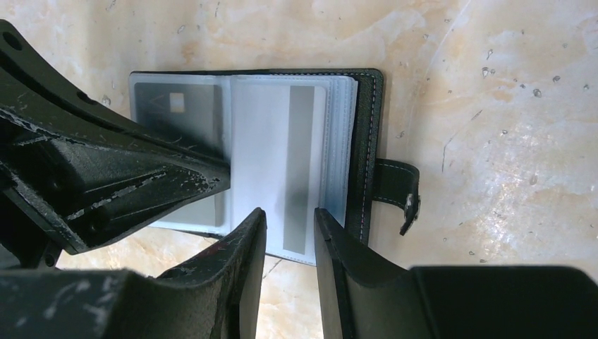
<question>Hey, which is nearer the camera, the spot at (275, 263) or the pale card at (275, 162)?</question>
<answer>the pale card at (275, 162)</answer>
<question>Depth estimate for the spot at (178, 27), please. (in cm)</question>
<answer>18.4 cm</answer>
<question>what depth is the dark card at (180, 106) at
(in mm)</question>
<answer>177 mm</answer>
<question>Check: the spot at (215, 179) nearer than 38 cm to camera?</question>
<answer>yes</answer>
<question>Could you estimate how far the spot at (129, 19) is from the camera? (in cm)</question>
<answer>19.7 cm</answer>
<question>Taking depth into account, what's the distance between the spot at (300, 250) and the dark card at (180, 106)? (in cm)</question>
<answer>10.7 cm</answer>
